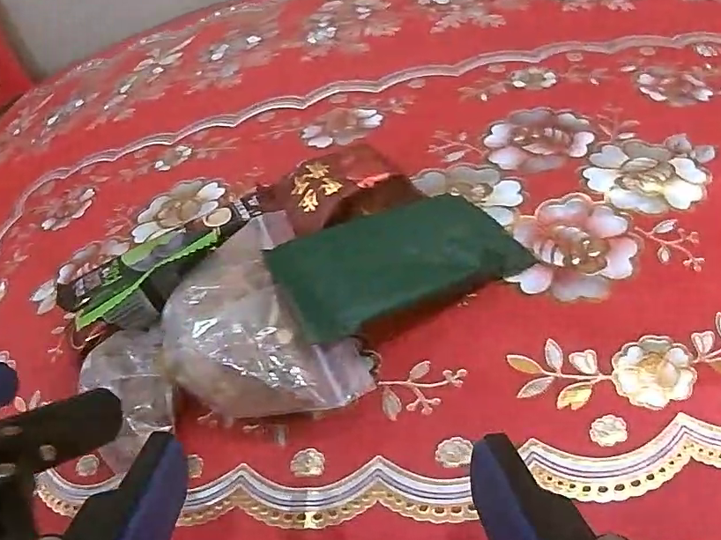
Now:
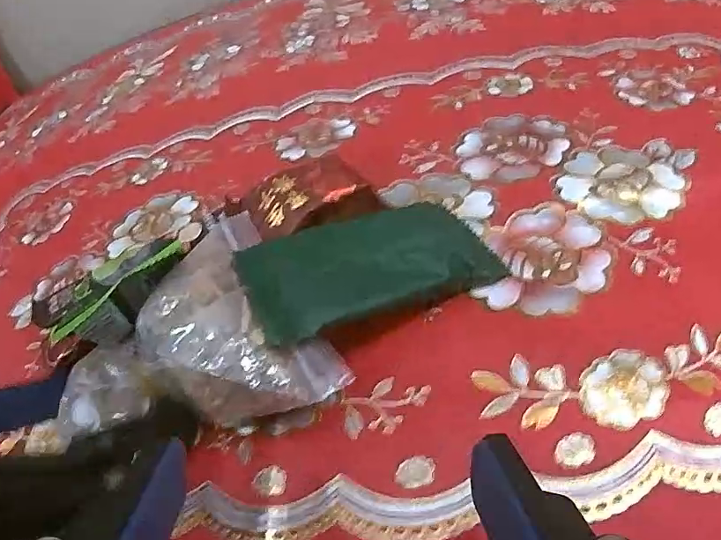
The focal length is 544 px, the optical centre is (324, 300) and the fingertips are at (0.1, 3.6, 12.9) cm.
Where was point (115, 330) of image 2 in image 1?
[142, 317]
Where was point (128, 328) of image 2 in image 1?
[154, 315]
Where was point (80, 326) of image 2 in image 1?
[110, 311]
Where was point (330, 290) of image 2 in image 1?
[367, 276]
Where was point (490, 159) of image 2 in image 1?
[518, 149]
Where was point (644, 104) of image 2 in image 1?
[665, 99]
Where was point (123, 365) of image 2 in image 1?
[146, 353]
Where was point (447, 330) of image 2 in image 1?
[482, 314]
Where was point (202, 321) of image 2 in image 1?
[229, 315]
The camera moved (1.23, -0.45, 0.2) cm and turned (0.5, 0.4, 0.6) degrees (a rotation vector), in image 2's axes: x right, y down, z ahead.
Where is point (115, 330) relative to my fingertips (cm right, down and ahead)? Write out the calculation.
Same point in image 1: (142, 317)
Lens distortion: too large to triangulate
Depth ≈ 20.7 cm
Right of the camera ≈ -8.4 cm
Down from the camera ≈ 1.2 cm
Offset = (right, down, depth) − fingertips = (-8.4, 1.2, 20.7) − (0.1, 3.6, 12.9) = (-8.5, -2.4, 7.8) cm
Would the fingertips close on that exact spot? no
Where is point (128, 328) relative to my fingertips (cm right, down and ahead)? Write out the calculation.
Same point in image 1: (154, 315)
Lens distortion: too large to triangulate
Depth ≈ 20.8 cm
Right of the camera ≈ -7.9 cm
Down from the camera ≈ 1.1 cm
Offset = (right, down, depth) − fingertips = (-7.9, 1.1, 20.8) − (0.1, 3.6, 12.9) = (-8.0, -2.5, 7.9) cm
Would the fingertips close on that exact spot? no
